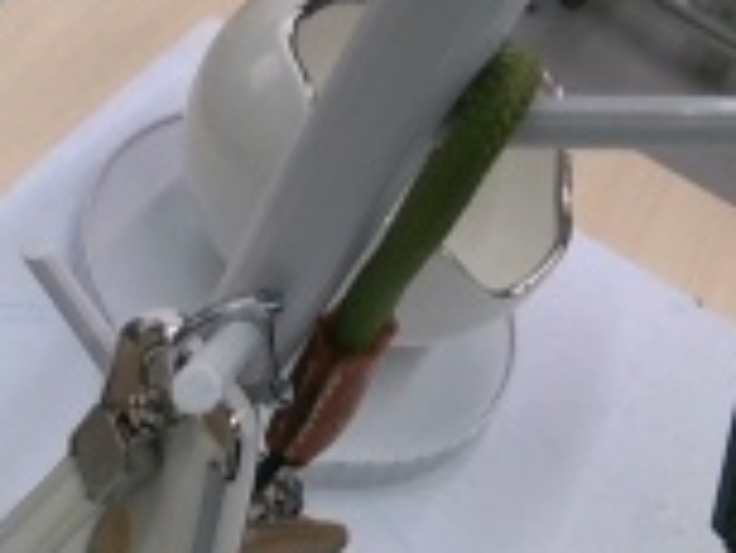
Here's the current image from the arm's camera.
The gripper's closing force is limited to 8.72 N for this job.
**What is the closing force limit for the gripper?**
8.72 N

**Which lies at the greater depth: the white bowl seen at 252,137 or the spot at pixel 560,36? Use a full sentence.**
Of the two, the white bowl seen at 252,137 and the spot at pixel 560,36, the farther is the spot at pixel 560,36.

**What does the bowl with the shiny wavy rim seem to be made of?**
It seems to be made of glazed ceramic or porcelain.

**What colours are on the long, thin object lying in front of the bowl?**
It is green along most of its length and reddish-brown at the lower end.

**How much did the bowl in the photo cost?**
I can't tell the bowl's price from the photo.

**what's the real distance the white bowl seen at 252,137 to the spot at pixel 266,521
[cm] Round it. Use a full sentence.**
The white bowl seen at 252,137 and the spot at pixel 266,521 are 12 cm apart.

